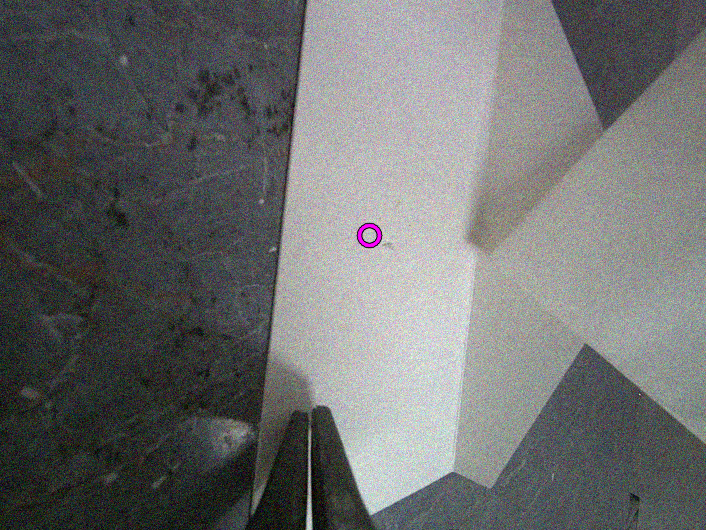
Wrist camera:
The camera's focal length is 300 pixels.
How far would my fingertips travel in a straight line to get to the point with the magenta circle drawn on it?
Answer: Around 6 cm, I'd say.
